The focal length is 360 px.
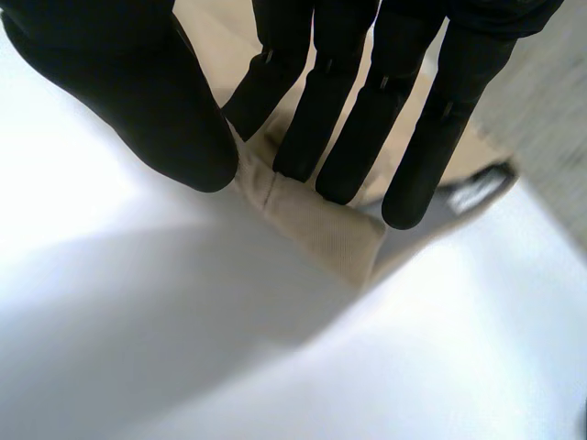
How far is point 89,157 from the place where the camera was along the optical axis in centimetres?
19.8

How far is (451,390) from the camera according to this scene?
0.239 m

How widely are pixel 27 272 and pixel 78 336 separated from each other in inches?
1.48

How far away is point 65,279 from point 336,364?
5.80 inches

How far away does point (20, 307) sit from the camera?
0.509 ft

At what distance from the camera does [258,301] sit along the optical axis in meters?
0.201

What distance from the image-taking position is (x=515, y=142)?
1.874 feet

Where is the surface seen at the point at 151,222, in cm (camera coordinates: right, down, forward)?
(-7.5, 0.3, 19.6)

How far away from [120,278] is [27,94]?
4.77 inches

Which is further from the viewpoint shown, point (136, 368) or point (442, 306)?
point (442, 306)

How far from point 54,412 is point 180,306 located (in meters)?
0.064

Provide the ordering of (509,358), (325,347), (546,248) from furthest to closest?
(546,248) > (509,358) > (325,347)

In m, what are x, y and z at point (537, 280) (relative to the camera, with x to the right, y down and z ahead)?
(0.255, 0.065, 0.368)

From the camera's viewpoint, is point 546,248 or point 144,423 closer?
point 144,423

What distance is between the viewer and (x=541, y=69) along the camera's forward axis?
536 millimetres

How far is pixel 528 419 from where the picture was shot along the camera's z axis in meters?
0.261

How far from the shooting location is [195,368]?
0.173m
